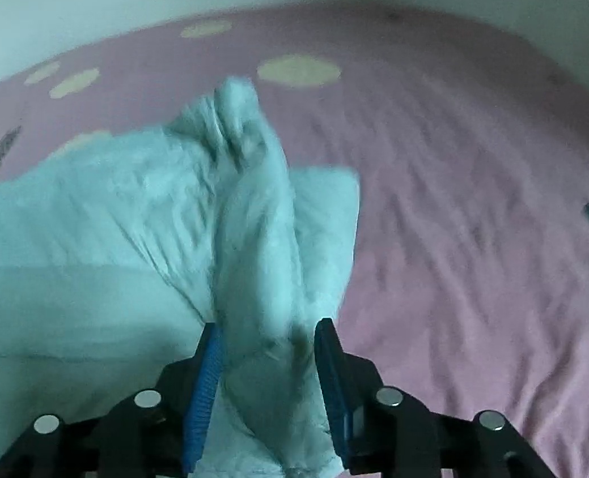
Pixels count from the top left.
Give me the range from the camera to the jacket at pixel (38, 274).
Options: 7 inches | 3 inches
Answer: 7 inches
Which has the larger depth value, the bedspread at pixel (492, 263) or point (183, 319)?
Options: point (183, 319) | the bedspread at pixel (492, 263)
Answer: the bedspread at pixel (492, 263)
need distance the jacket at pixel (38, 274) to the bedspread at pixel (492, 263)
Options: 6 inches | 20 inches | 11 inches | 38 inches
Answer: 11 inches
